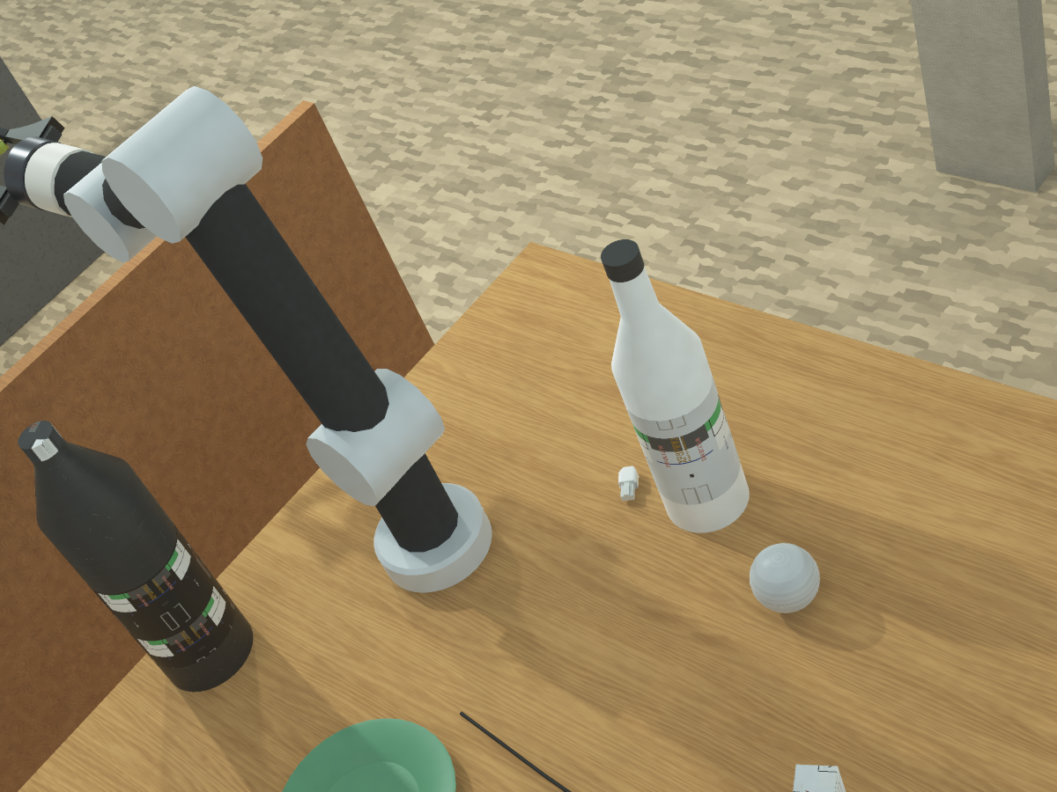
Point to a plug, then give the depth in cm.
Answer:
(628,482), 137.2 cm

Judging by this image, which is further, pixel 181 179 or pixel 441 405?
pixel 441 405

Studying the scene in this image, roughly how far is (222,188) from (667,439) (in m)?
0.408

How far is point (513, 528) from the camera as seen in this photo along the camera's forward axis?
1.394 meters

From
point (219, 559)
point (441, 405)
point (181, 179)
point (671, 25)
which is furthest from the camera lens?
point (671, 25)

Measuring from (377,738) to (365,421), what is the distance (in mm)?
268

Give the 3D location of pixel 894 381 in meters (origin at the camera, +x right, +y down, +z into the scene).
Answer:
(0.334, -0.013, 1.373)

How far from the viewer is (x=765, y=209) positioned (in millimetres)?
2624

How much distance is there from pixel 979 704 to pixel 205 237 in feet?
2.238

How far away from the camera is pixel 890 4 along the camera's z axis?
292.3 cm

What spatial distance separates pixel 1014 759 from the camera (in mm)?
1092

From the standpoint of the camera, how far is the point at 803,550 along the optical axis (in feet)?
4.002

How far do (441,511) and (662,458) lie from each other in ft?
0.705

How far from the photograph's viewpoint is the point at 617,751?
3.930 ft

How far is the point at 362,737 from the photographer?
1.269m

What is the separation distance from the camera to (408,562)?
4.453ft

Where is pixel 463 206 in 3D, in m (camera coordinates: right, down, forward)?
(-0.125, -0.367, 2.904)

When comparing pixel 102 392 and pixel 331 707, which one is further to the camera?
pixel 102 392
